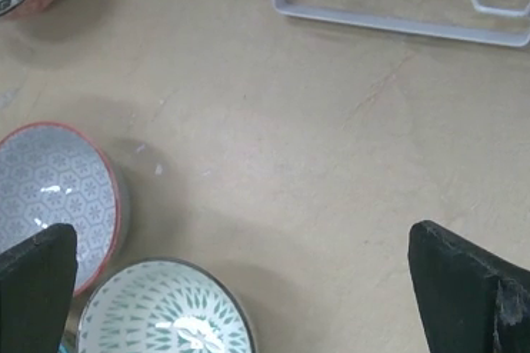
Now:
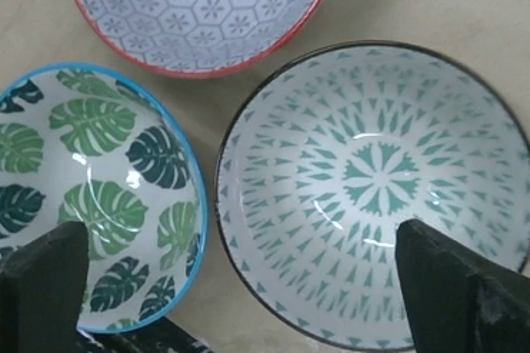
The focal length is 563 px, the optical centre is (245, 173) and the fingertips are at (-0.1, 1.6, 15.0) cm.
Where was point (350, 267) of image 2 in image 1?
out of view
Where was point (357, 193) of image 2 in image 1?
out of view
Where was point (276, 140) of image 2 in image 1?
[121, 329]
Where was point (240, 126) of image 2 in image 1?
[85, 326]
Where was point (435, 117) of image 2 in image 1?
[215, 292]
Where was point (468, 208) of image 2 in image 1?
[248, 348]
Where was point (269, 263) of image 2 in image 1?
out of view
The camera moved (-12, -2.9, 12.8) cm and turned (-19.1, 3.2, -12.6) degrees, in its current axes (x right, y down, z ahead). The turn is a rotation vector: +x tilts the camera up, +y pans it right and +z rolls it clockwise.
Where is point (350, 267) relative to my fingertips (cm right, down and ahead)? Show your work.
In image 1: out of view, so can't triangulate
Estimated depth ~ 24.9 cm
Right of the camera = (x - centre x) * depth / focal length = (350 - 245) * 24.9 / 563 = 4.6 cm
Down from the camera = (y - centre y) * depth / focal length = (267 - 173) * 24.9 / 563 = 4.2 cm
From the fingertips = (right, down, depth) - fingertips = (4.6, 4.2, 24.9) - (-0.1, 1.6, 15.0) = (4.7, 2.6, 9.9) cm
Between the fingers? no
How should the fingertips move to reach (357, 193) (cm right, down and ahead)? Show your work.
In image 1: out of view, so can't triangulate
Estimated depth ~ 25.5 cm
Right of the camera = (x - centre x) * depth / focal length = (357 - 245) * 25.5 / 563 = 5.1 cm
Down from the camera = (y - centre y) * depth / focal length = (193 - 173) * 25.5 / 563 = 0.9 cm
From the fingertips = (right, down, depth) - fingertips = (5.1, 0.9, 25.5) - (-0.1, 1.6, 15.0) = (5.2, -0.7, 10.5) cm
Between the fingers? no
